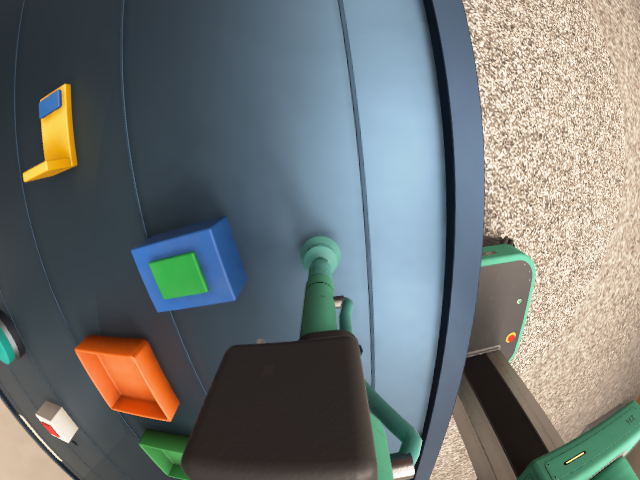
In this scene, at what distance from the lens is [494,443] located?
1.806ft

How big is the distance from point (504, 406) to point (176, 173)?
3.266 feet

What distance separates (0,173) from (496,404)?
1246 millimetres

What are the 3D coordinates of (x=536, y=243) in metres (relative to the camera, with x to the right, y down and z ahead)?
(0.993, 0.016, 1.065)

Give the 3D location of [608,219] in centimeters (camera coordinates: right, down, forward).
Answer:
(159.0, -11.3, 101.8)

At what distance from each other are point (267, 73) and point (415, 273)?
0.209 m

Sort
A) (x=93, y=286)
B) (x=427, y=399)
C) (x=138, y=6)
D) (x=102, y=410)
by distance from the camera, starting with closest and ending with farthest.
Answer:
1. (x=138, y=6)
2. (x=93, y=286)
3. (x=427, y=399)
4. (x=102, y=410)

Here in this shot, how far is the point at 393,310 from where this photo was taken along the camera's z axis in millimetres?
259

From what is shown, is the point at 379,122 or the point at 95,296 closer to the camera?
the point at 379,122

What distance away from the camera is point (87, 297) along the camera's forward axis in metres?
0.263

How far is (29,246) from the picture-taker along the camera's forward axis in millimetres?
244

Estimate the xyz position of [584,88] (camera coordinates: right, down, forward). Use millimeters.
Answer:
(1263, -723, 822)

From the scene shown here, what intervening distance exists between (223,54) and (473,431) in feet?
3.197

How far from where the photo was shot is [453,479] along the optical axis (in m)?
1.757

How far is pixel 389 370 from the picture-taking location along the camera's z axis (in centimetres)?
28.3

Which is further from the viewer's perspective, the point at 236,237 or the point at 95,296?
the point at 95,296

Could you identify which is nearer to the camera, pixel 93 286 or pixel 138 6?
pixel 138 6

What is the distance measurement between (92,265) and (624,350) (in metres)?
3.252

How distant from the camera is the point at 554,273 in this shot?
1.113 m

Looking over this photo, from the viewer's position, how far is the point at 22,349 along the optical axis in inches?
11.72

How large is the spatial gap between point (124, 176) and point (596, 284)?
2070mm

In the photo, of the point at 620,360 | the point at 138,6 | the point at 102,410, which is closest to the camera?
the point at 138,6

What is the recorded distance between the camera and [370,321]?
259 mm
